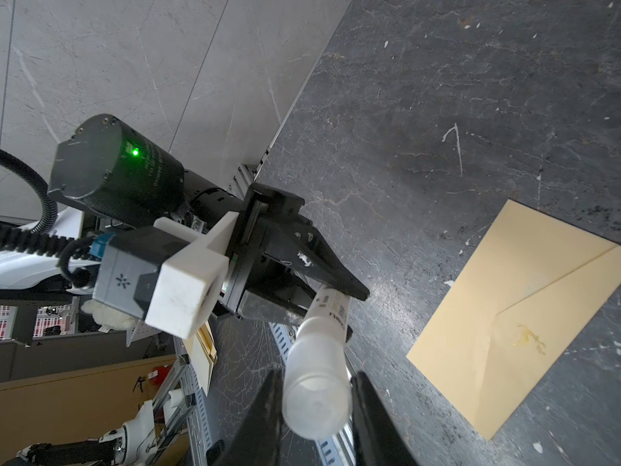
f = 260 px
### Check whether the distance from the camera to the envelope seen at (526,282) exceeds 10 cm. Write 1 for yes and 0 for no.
1

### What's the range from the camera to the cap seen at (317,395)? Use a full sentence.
The cap seen at (317,395) sits 8.9 cm from the camera.

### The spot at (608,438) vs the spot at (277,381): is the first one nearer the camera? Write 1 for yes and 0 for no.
0

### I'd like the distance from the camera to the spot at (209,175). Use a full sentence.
The spot at (209,175) appears at a camera distance of 71.8 cm.

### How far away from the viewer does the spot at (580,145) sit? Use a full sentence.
The spot at (580,145) has a depth from the camera of 25.2 cm.

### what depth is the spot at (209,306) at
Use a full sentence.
The estimated depth of the spot at (209,306) from the camera is 12.9 cm.

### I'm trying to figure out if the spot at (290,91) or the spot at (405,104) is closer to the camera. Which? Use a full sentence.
From the camera's viewpoint, the closer of the spot at (290,91) and the spot at (405,104) is the spot at (405,104).

